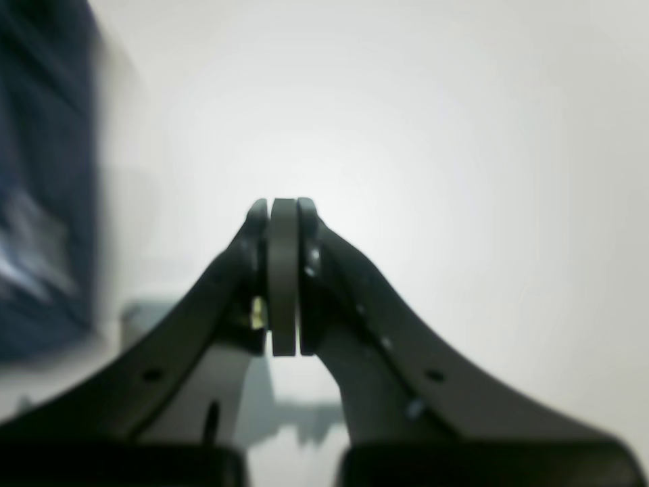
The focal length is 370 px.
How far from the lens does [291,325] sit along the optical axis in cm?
9.5

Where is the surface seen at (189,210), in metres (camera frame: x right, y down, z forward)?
(-0.074, -0.018, 0.200)

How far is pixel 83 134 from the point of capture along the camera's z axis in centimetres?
18.4

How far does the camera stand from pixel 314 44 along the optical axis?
216 millimetres

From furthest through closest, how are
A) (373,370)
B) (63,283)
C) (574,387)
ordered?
(574,387), (63,283), (373,370)

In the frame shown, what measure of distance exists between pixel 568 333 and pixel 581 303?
22 mm

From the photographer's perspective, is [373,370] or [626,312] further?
[626,312]

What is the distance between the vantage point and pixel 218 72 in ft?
0.674

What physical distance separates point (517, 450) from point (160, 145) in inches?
8.17

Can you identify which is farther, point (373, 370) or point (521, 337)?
point (521, 337)

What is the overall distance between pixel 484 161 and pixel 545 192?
0.153 ft

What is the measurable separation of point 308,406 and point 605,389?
193 millimetres

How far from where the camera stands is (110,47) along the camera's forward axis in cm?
19.5

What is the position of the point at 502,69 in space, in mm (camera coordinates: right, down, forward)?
(114, -111, 239)

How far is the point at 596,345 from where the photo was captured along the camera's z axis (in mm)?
242

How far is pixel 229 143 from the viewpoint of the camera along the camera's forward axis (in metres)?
0.206

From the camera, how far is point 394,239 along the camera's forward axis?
22.2cm

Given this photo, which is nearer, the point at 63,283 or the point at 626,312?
the point at 63,283

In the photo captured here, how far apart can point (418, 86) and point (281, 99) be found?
0.084 meters

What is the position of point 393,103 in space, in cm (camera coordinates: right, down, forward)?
(4.2, -8.5, 22.5)

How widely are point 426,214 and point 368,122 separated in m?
0.065

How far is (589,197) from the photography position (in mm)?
248

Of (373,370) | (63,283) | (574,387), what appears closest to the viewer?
(373,370)
